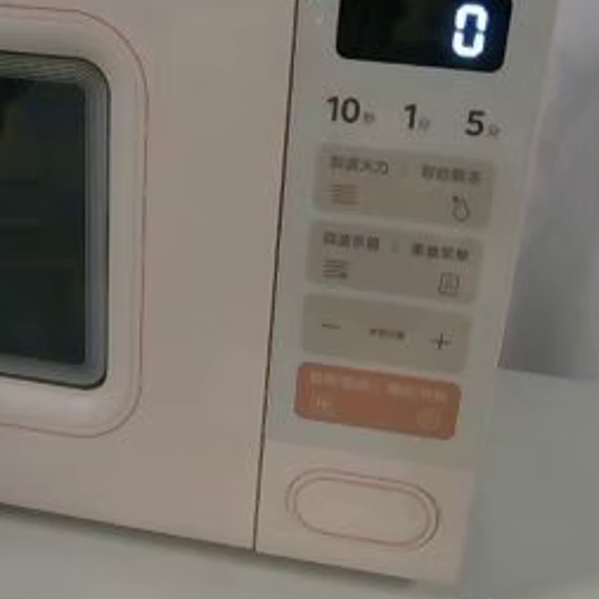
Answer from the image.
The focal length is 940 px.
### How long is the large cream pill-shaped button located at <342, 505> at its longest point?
58 mm

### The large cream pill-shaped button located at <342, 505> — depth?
360 mm

